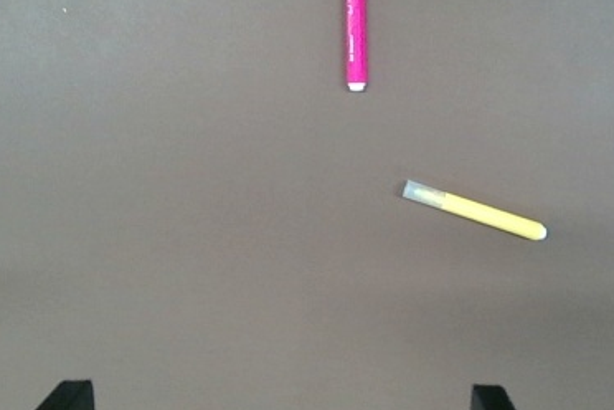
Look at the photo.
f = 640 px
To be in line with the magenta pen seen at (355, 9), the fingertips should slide 3 centimetres to the right.
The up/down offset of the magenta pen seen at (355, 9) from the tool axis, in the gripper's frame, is 15 centimetres up.
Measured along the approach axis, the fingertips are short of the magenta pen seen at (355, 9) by 39 centimetres.
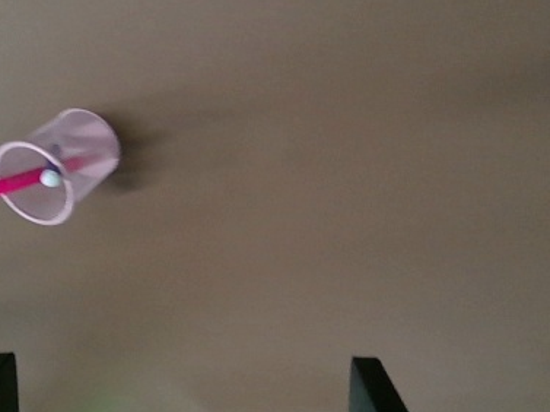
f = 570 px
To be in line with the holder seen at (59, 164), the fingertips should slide 14 centimetres to the left.
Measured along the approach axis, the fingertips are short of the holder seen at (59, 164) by 37 centimetres.
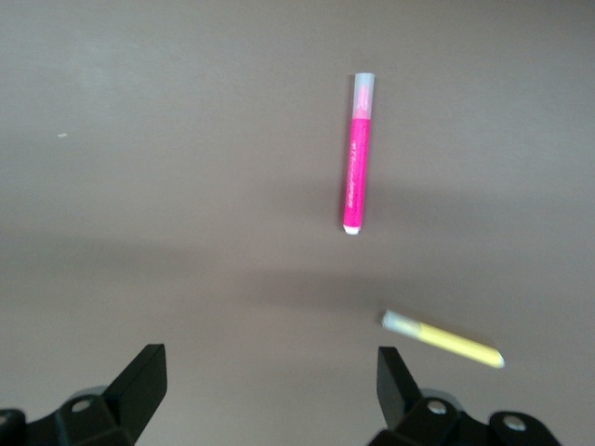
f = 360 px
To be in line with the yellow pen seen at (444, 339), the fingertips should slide 15 centimetres to the right.
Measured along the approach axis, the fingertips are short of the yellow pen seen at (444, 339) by 17 centimetres.
